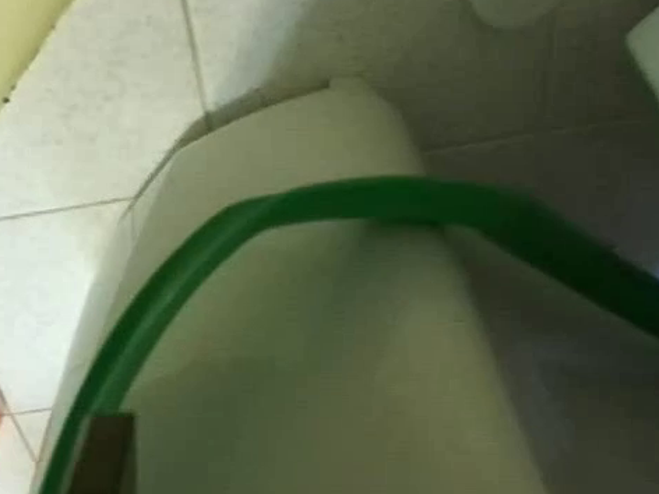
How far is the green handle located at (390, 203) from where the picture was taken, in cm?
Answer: About 24.2 cm.
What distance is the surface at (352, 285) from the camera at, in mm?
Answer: About 238 mm.
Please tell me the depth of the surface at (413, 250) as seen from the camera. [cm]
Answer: About 24.2 cm.
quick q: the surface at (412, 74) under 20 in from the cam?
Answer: Yep.
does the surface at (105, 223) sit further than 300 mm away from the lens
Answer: Yep.
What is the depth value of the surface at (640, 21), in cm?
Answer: About 30.6 cm.
